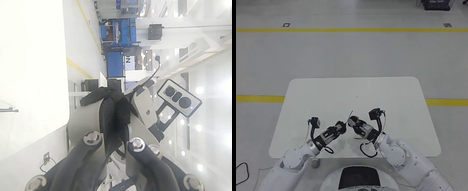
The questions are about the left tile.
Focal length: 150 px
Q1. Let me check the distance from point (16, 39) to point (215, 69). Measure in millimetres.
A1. approximately 6418 mm

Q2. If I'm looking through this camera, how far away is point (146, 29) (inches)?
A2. approximately 227.9 in

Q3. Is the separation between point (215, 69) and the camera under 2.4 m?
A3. no

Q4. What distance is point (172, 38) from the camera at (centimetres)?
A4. approximately 583.2 cm

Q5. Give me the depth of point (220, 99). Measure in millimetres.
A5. approximately 5152 mm

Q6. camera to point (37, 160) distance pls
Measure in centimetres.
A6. approximately 160.2 cm

